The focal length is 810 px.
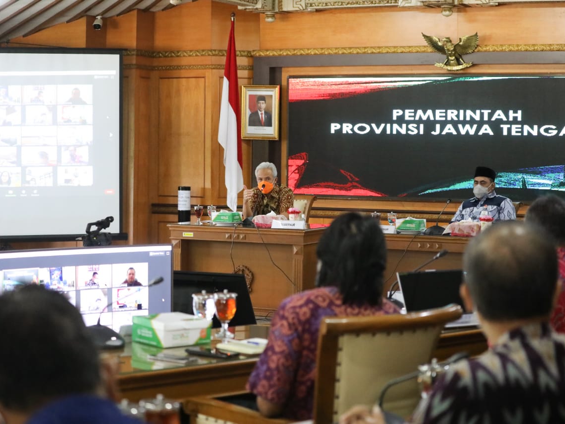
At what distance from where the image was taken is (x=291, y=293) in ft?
21.6

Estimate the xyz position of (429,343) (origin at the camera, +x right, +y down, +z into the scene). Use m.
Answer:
(0.40, 0.36, 2.20)

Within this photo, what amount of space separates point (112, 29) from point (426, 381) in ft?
25.0

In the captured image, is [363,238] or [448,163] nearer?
[363,238]

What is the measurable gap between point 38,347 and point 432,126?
7304 mm

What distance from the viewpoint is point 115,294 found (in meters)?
2.91

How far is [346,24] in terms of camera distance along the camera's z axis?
27.2ft

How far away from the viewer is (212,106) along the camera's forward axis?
8653 millimetres

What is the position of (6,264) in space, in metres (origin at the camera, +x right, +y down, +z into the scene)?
(-0.93, 0.18, 2.71)

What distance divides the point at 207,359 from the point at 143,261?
59 cm

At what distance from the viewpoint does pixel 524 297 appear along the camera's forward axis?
145 cm

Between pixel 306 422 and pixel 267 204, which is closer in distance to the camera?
pixel 306 422

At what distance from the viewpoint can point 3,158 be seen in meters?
7.53

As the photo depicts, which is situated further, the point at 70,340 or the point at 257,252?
the point at 257,252

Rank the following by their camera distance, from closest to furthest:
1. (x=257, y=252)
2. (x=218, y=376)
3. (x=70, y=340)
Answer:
(x=70, y=340) < (x=218, y=376) < (x=257, y=252)

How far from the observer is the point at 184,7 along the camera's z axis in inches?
343

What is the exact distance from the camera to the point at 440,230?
21.1 feet

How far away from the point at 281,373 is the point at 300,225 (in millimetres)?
4256

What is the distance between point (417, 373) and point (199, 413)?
2.94 feet

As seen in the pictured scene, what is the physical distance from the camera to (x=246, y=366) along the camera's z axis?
2.56 m

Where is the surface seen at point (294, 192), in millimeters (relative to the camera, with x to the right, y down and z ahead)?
(125, -208, 8511)

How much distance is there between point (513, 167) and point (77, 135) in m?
4.17

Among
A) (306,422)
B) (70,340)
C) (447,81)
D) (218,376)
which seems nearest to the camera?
(70,340)
